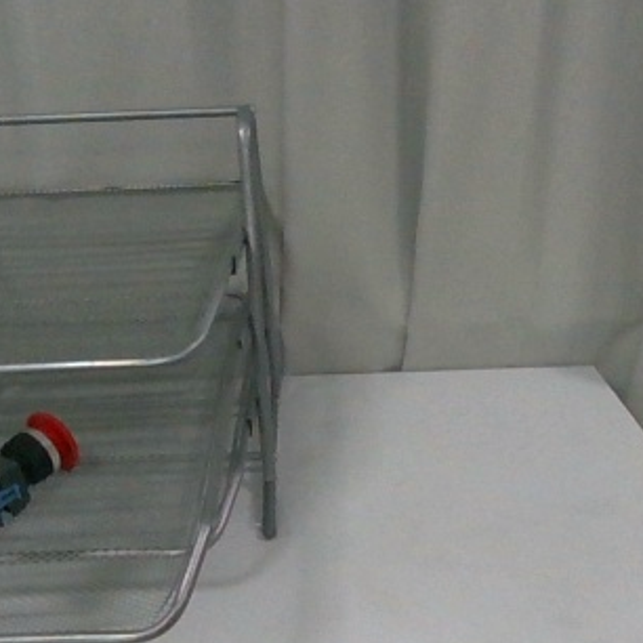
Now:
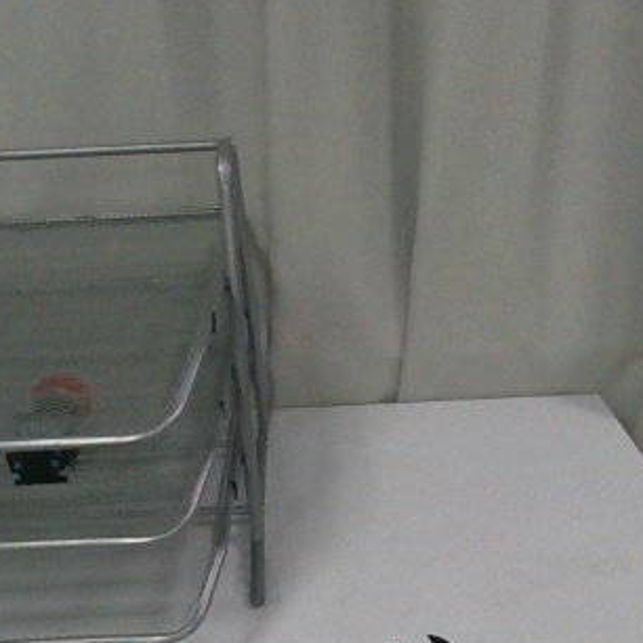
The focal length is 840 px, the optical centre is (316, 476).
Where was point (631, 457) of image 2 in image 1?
[621, 418]
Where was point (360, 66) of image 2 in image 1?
[369, 46]
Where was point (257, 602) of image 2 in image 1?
[269, 534]
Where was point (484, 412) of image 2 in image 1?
[483, 380]
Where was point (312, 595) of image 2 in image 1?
[319, 529]
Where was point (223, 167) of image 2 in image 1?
[243, 131]
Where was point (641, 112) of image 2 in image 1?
[631, 93]
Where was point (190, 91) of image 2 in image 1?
[212, 69]
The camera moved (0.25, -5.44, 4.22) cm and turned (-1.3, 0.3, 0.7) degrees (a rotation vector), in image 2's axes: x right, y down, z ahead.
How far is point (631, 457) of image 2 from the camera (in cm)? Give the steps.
Match in image 1: (621, 418)
Lens distortion: small
Corrected for the turn = (621, 418) rotated by (1.3, -0.3, -0.7) degrees = (616, 395)
Parallax in y = 395 - 457 = -62 px
Pixels from centre = 395 - 476 = -81 px
Depth = (focal length * move down - pixels from centre * move ahead) / parallax = (840 * (-5.44) - (-81) * 4.22) / (-62) = (-4569.6 - (-341.82)) / (-62) = -4227.78 / (-62) = 68.2 cm
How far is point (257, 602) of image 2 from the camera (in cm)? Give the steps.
Match in image 1: (269, 534)
Lens distortion: small
Corrected for the turn = (269, 534) rotated by (1.3, -0.3, -0.7) degrees = (265, 515)
Parallax in y = 515 - 602 = -87 px
Pixels from centre = 515 - 476 = 39 px
Depth = (focal length * move down - pixels from centre * move ahead) / parallax = (840 * (-5.44) - 39 * 4.22) / (-87) = (-4569.6 - 164.58) / (-87) = -4734.18 / (-87) = 54.4 cm
